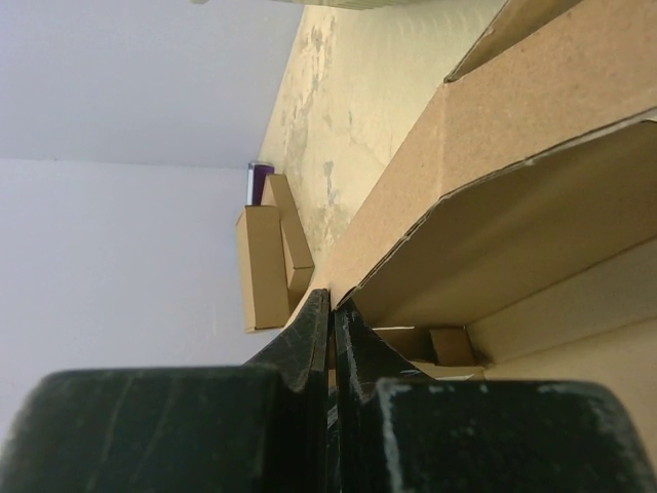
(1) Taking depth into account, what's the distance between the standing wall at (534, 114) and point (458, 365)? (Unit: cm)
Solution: I'd say 20.3cm.
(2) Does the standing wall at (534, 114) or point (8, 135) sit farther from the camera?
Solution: The farther one is point (8, 135).
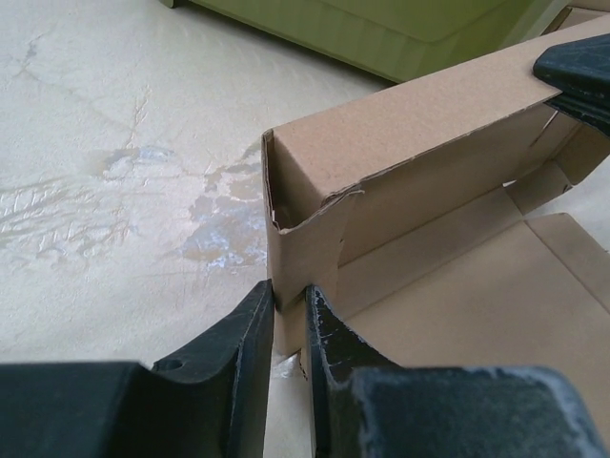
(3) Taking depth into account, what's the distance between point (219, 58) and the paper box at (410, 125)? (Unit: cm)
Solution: I'd say 24.2cm.
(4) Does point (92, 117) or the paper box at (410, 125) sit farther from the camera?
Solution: The farther one is point (92, 117).
